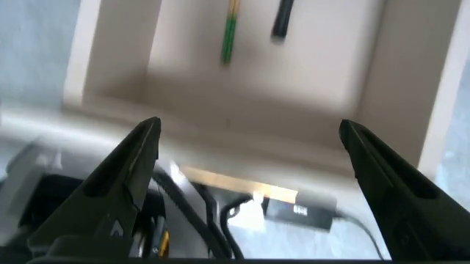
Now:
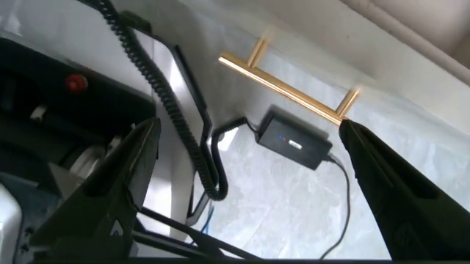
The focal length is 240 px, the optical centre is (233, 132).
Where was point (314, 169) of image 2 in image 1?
[328, 228]
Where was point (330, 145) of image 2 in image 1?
[336, 202]
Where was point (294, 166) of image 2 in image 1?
[309, 233]
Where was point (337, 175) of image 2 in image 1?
[357, 233]
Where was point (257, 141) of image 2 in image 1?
[265, 216]
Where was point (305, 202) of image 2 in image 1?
out of view
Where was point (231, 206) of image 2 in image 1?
out of view
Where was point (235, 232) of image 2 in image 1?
out of view
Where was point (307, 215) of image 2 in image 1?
out of view
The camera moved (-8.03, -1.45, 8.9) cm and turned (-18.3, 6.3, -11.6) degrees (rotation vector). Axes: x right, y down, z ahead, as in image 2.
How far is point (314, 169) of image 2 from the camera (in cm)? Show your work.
Same point in image 1: (328, 228)
Lens distortion: small
Corrected for the turn = (328, 228) rotated by (18.3, -6.3, 11.6) degrees = (281, 158)
Shift in x = 281 - 314 = -33 px
Pixels from centre = 281 - 233 = 48 px
Depth = (focal length * move right - pixels from centre * move ahead) / shift = (240 * (-8.03) - 48 * 8.9) / (-33) = (-1927.2 - 427.2) / (-33) = -2354.4 / (-33) = 71.3 cm
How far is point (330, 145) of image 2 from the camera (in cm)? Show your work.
Same point in image 1: (336, 202)
Lens distortion: small
Corrected for the turn = (336, 202) rotated by (18.3, -6.3, 11.6) degrees = (295, 138)
Shift in x = 295 - 330 = -35 px
Pixels from centre = 295 - 233 = 62 px
Depth = (focal length * move right - pixels from centre * move ahead) / shift = (240 * (-8.03) - 62 * 8.9) / (-35) = (-1927.2 - 551.8) / (-35) = -2479 / (-35) = 70.8 cm
